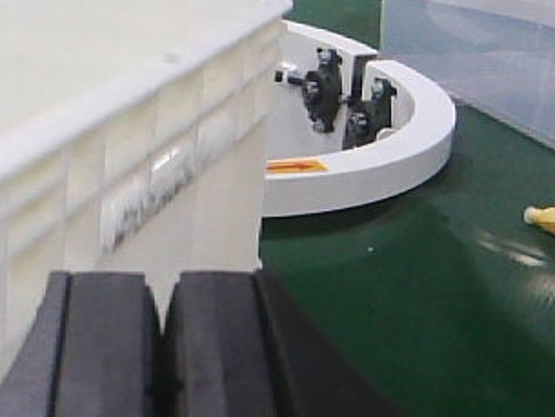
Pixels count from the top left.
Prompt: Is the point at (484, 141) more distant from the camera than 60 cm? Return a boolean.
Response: True

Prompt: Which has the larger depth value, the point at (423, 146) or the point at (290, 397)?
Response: The point at (423, 146)

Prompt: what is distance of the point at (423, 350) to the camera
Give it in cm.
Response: Roughly 59.4 cm

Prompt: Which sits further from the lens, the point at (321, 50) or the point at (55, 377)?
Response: The point at (321, 50)

